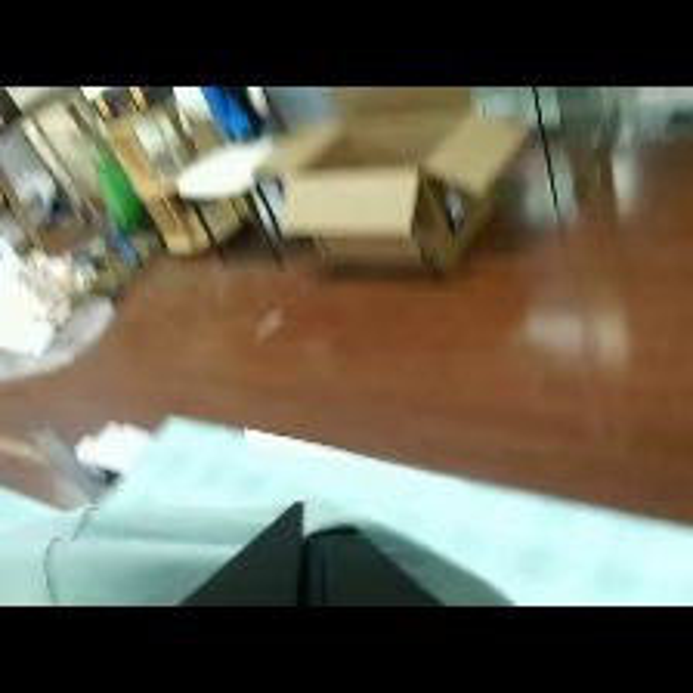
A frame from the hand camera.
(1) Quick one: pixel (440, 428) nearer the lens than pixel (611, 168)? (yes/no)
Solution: yes
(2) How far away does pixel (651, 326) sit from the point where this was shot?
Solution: approximately 32.5in
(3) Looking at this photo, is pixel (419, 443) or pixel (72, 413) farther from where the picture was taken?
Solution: pixel (72, 413)
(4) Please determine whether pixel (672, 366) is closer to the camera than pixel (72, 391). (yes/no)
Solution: yes
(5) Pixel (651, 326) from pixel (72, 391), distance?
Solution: approximately 35.7in
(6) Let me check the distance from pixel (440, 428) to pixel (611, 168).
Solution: approximately 20.8in
